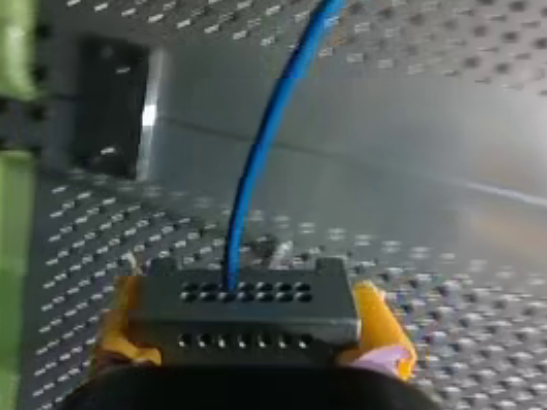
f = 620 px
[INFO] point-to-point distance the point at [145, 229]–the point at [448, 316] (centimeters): 23
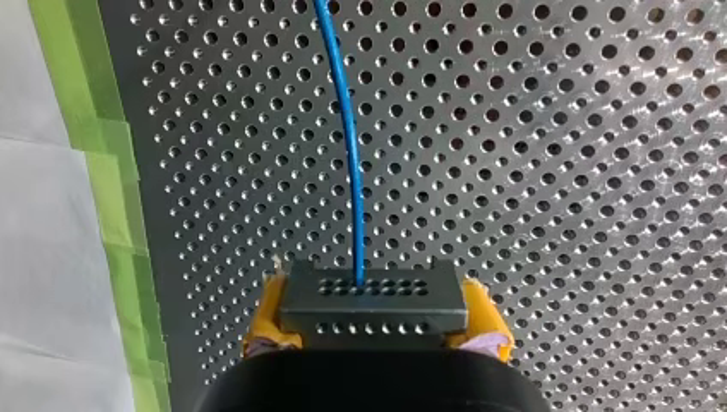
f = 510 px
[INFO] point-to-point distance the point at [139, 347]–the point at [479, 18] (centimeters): 41
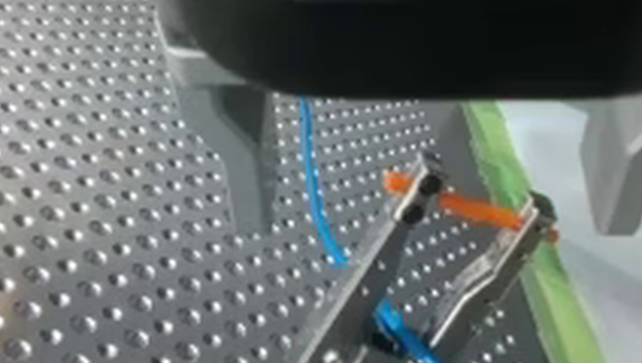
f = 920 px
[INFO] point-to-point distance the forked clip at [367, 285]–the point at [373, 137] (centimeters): 42
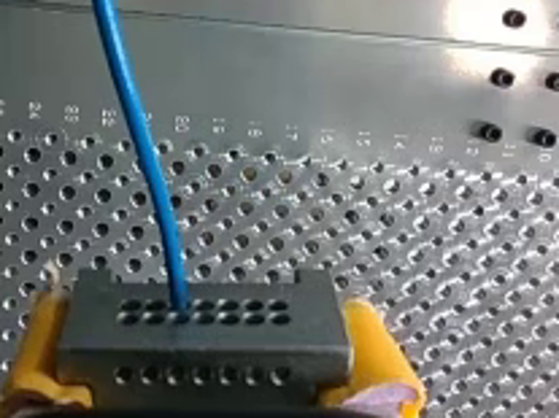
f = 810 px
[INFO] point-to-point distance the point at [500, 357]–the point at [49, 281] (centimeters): 27
